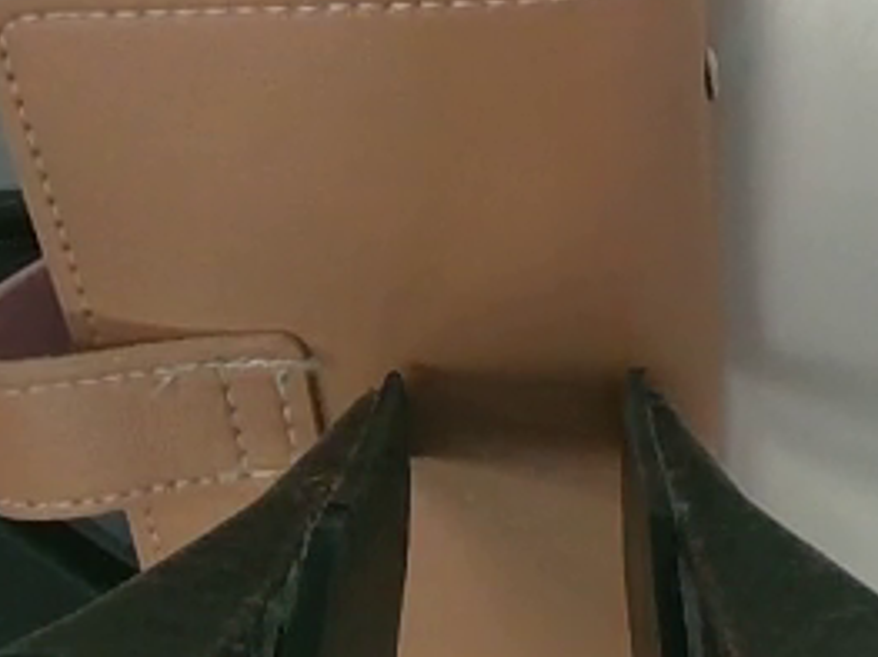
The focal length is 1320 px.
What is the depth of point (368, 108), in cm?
13.2
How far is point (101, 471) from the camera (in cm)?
15.3
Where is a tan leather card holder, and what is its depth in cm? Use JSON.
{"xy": [308, 181], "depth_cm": 13.7}
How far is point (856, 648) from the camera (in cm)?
7.8
